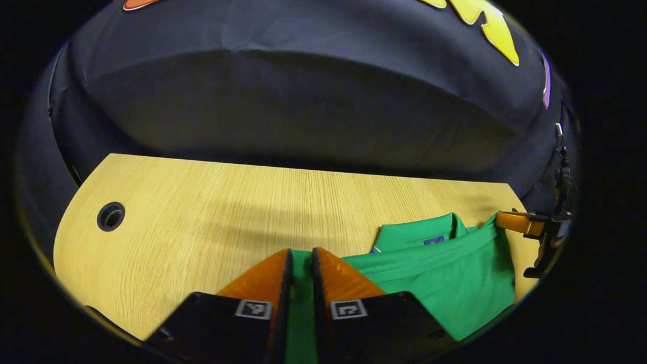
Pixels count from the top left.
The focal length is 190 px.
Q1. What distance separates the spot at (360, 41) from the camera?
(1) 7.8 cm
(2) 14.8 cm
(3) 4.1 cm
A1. (2) 14.8 cm

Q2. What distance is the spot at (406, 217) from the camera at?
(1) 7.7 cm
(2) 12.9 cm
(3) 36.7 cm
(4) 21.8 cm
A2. (4) 21.8 cm

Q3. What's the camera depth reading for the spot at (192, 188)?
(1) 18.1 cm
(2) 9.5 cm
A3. (1) 18.1 cm

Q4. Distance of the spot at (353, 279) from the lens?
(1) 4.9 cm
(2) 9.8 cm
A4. (2) 9.8 cm

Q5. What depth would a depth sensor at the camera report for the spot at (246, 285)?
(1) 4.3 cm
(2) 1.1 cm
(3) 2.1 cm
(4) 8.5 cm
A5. (4) 8.5 cm

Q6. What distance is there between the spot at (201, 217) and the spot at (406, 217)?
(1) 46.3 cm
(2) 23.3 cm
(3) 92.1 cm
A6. (2) 23.3 cm

